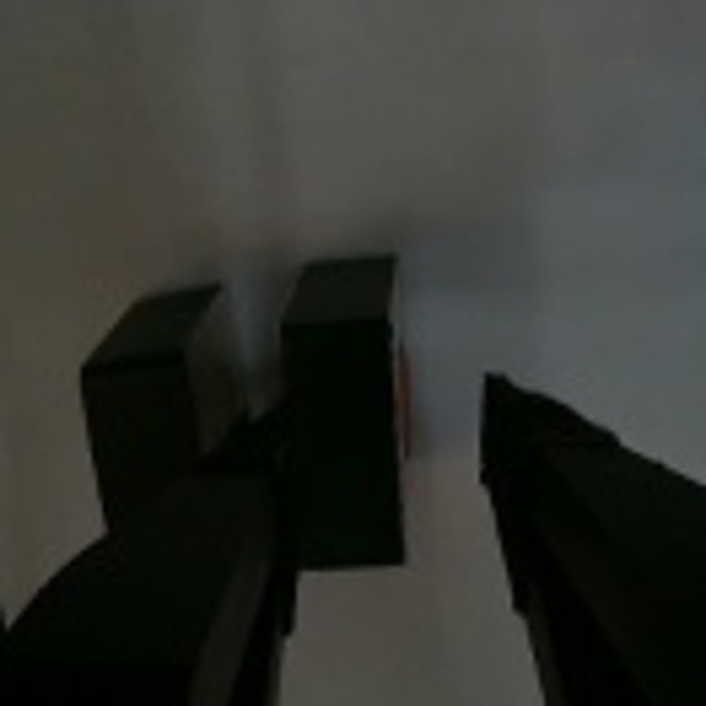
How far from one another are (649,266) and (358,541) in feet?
0.250

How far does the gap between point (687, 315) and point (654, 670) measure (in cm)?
11.0

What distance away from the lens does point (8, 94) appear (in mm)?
178

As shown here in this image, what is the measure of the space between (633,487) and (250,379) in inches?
4.13

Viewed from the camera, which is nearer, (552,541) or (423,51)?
(552,541)

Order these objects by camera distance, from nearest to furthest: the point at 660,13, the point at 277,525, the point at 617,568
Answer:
1. the point at 617,568
2. the point at 277,525
3. the point at 660,13

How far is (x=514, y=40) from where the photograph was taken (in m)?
0.168

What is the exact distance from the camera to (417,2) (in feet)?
0.550

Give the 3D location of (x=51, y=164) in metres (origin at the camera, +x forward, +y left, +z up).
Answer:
(0.181, 0.066, 0.031)

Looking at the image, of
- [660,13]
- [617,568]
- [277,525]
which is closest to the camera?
[617,568]

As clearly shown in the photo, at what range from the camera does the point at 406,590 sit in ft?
0.662

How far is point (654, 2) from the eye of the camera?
6.45 inches

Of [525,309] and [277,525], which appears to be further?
[525,309]

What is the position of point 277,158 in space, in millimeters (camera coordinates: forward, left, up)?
(178, 16, 31)

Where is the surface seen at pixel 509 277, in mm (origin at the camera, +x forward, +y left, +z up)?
(181, -33, 12)

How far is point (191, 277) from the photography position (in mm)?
185

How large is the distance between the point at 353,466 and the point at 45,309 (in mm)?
82

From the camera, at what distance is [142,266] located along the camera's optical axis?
0.186 metres

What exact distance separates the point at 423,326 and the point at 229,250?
0.044 meters

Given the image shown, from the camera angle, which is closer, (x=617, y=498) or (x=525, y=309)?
(x=617, y=498)

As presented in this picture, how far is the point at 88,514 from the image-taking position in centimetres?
20.3

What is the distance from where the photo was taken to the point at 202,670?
76mm

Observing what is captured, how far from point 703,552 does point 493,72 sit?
0.333 ft
